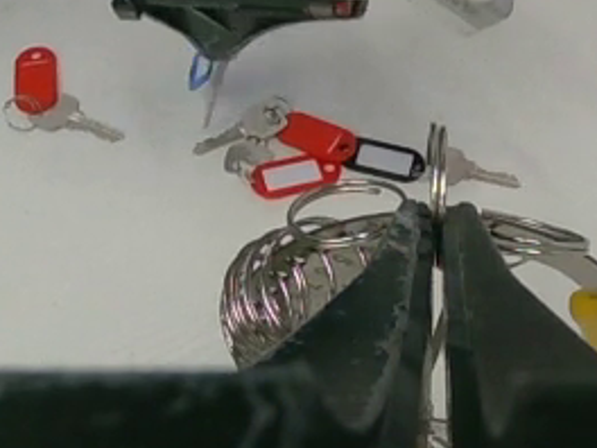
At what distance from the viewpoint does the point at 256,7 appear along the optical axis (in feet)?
1.13

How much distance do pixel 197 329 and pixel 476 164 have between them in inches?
6.77

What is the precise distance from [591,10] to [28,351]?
1.253ft

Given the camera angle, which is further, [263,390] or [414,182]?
[414,182]

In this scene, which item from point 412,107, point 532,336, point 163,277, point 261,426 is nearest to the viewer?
point 261,426

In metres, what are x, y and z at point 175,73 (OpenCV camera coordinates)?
(-0.070, -0.087, 0.519)

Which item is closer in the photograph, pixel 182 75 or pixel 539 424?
pixel 539 424

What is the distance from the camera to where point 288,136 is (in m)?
0.49

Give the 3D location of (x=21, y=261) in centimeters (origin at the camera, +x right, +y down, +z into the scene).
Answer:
(-13.2, 1.6, 46.0)

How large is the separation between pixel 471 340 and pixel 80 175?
42.0 centimetres

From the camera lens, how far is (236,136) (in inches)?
19.43

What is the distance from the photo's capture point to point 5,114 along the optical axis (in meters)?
0.50

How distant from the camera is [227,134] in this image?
1.623 ft

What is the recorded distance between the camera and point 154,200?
47.7cm

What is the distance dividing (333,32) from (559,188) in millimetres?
169

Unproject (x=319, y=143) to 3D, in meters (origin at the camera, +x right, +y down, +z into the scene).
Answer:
(0.012, -0.044, 0.485)

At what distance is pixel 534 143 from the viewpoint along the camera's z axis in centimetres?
48.9

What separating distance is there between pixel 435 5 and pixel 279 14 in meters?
0.06

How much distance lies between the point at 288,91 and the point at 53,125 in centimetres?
12.8

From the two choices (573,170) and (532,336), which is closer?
(532,336)

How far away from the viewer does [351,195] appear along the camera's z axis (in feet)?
1.56

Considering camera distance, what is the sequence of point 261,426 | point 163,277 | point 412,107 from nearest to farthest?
point 261,426, point 163,277, point 412,107

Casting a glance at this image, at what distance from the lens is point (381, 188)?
464mm
